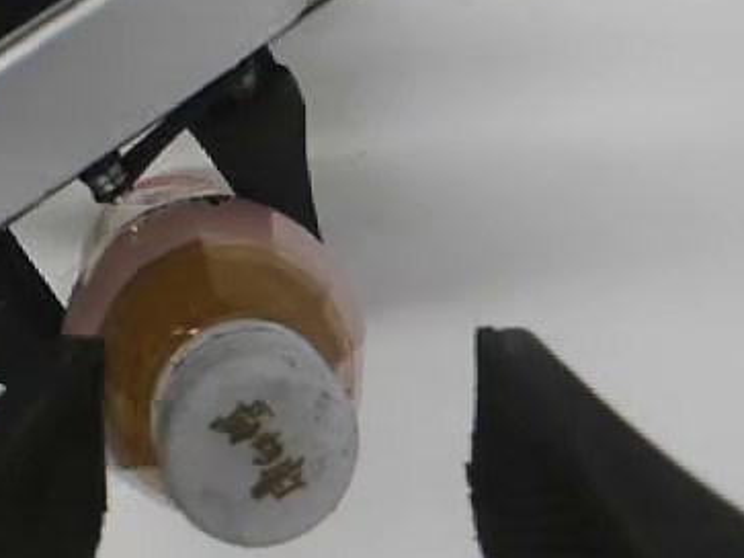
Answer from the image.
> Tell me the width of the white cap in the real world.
0.027m
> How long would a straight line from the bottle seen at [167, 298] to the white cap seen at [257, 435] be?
0.036m
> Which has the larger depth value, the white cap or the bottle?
the bottle
